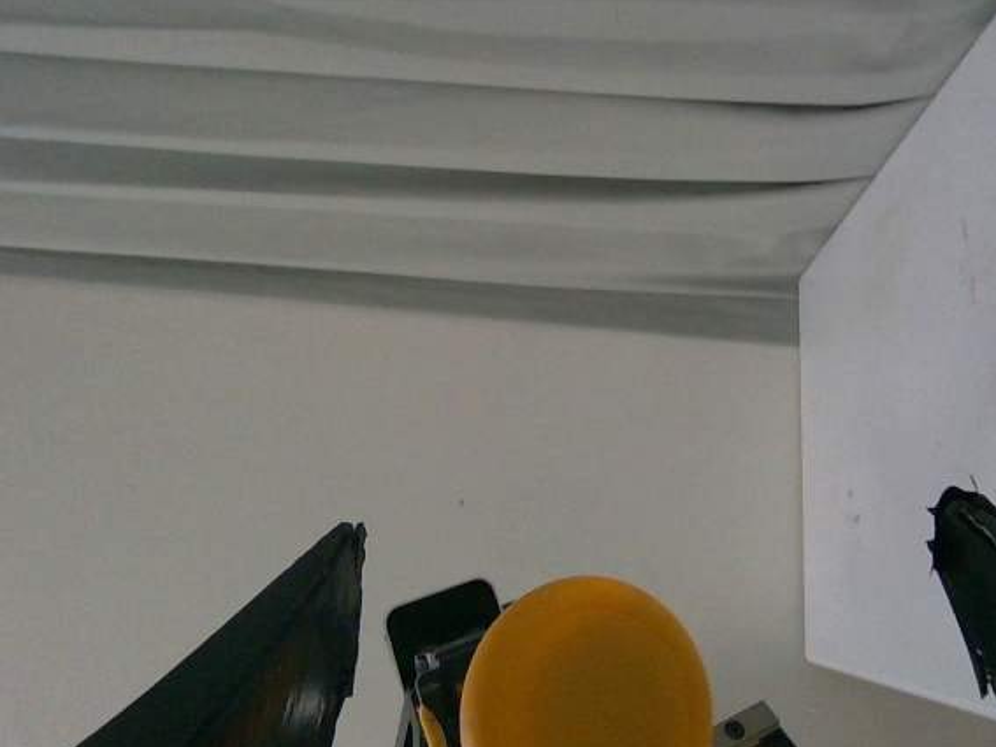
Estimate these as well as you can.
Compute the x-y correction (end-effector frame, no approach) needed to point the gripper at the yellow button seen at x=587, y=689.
Move the gripper 5 millimetres left and 13 millimetres down.
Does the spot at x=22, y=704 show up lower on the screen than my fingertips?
Yes.
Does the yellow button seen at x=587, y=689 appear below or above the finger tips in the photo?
The yellow button seen at x=587, y=689 appears below the finger tips in the photo.
